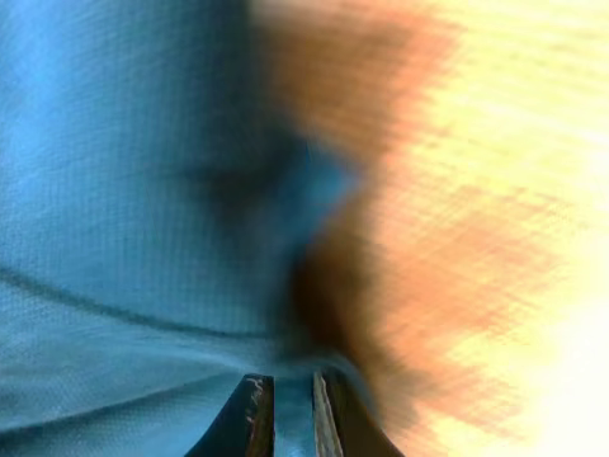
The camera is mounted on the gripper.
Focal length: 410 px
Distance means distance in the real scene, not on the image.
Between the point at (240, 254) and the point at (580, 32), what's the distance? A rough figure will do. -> That's roughly 8 cm.
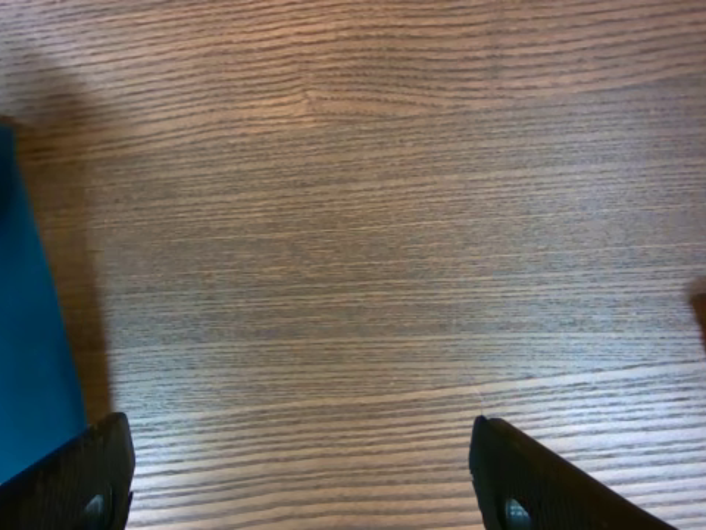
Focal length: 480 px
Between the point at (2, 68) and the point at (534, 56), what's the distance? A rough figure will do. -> That's roughly 21 cm.
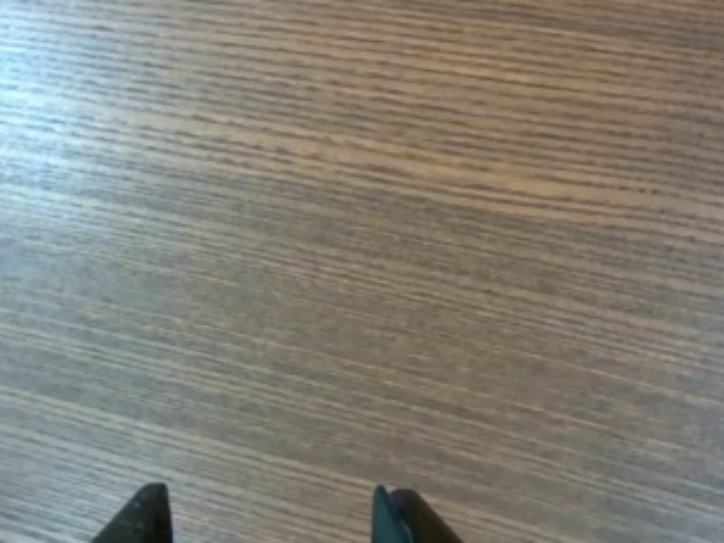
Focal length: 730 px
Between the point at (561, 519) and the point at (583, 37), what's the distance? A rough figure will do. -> That's roughly 13 cm.
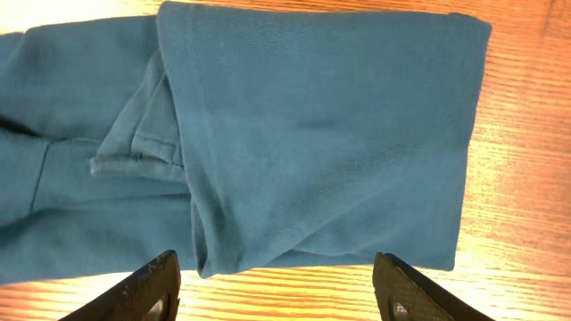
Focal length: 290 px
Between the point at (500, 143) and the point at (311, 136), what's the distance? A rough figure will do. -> That's roughly 13 cm.
